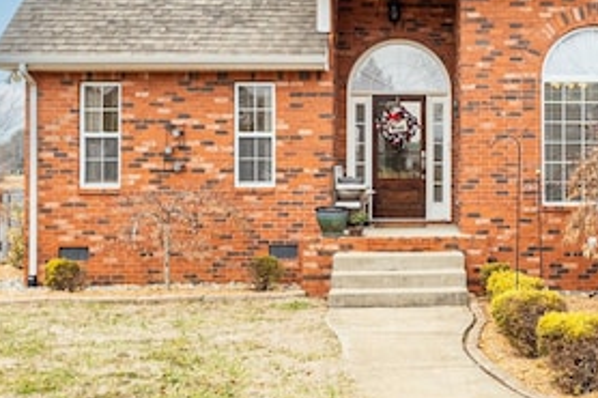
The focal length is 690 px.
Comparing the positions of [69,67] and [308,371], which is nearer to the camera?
[308,371]

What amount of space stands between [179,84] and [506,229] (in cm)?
560

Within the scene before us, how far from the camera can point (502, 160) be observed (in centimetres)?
997

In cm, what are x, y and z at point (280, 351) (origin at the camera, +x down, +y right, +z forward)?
(150, -14, 705)

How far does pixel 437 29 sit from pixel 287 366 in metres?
7.58

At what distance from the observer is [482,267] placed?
9.70 m

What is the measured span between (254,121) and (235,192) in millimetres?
1184

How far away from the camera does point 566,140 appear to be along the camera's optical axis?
10000mm

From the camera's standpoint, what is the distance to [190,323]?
8.65 meters

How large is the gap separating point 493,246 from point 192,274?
188 inches

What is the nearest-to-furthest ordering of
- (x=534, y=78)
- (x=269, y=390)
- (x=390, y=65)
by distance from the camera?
(x=269, y=390) → (x=534, y=78) → (x=390, y=65)

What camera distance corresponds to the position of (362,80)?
483 inches

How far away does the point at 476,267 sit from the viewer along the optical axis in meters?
9.86

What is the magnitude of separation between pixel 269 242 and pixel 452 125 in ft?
12.3

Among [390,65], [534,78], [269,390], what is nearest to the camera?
[269,390]

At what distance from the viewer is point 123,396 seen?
5871 mm

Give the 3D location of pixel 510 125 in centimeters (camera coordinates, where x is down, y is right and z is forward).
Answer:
(-110, 317, 995)

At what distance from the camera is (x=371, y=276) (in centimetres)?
940

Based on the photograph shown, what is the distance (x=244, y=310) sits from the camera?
30.4 feet

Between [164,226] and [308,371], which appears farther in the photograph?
[164,226]

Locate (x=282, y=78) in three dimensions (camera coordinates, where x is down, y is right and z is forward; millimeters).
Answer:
(-1938, -214, 11152)

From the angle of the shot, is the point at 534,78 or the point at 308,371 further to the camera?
the point at 534,78

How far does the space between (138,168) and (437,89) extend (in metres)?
5.20
